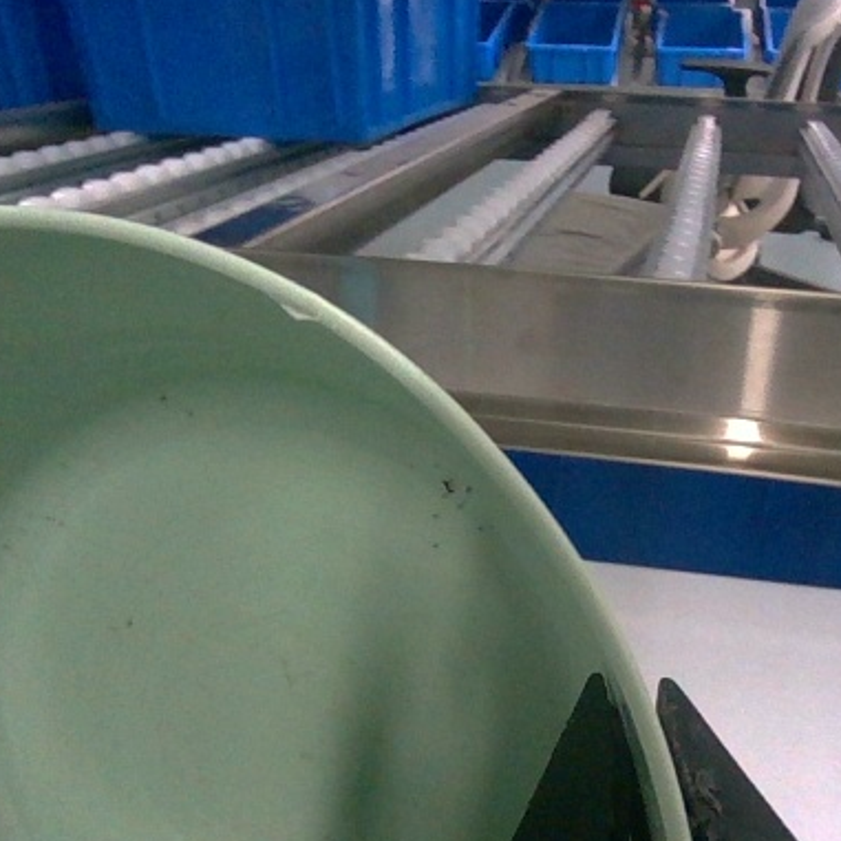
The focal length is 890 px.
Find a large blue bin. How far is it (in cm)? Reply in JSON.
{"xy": [292, 47], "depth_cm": 89.1}
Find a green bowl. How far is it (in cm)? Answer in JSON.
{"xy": [217, 643], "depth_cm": 12.1}
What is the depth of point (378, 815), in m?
0.113
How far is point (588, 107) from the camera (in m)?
1.273
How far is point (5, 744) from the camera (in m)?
0.126
